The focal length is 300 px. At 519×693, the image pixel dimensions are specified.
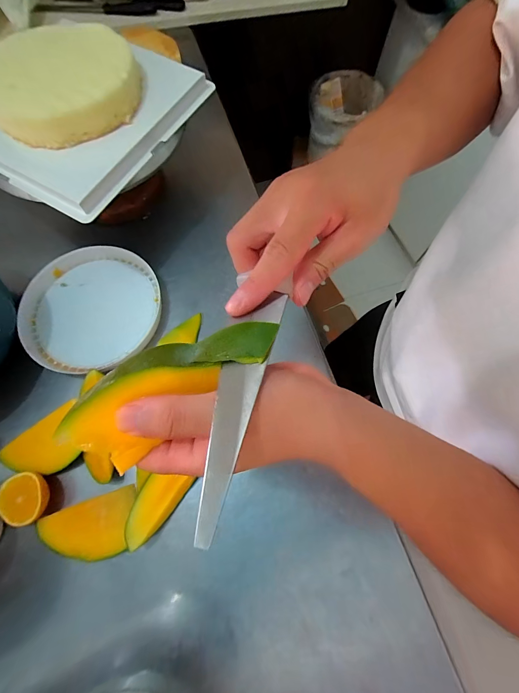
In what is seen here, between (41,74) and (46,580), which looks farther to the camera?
(46,580)

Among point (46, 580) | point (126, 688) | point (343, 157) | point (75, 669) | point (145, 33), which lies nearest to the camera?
point (343, 157)

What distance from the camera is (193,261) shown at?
1.689ft

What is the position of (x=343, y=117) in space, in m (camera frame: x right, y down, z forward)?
(0.304, -0.825, 1.097)

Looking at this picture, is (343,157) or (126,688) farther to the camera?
(126,688)

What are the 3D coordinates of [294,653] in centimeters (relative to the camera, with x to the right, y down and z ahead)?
(3.9, 34.3, 34.0)

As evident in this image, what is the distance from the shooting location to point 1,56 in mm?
377

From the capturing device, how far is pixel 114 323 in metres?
0.466

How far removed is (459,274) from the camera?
241 millimetres

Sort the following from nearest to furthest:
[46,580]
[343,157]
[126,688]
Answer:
[343,157] → [126,688] → [46,580]

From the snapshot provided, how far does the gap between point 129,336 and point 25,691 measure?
50.3cm

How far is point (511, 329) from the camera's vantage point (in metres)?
0.204

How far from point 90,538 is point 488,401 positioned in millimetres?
439

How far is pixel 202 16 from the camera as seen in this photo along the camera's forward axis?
28.02 inches

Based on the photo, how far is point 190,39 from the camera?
73.6cm

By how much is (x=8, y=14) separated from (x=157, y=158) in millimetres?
594

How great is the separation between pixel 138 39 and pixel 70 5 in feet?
0.763

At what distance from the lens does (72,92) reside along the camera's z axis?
1.163ft

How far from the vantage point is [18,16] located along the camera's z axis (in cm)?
62.0

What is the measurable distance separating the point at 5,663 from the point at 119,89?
0.798 meters

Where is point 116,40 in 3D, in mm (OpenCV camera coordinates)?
(-183, -389, 386)

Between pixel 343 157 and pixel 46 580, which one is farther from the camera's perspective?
pixel 46 580

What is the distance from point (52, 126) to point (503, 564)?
1.852 feet
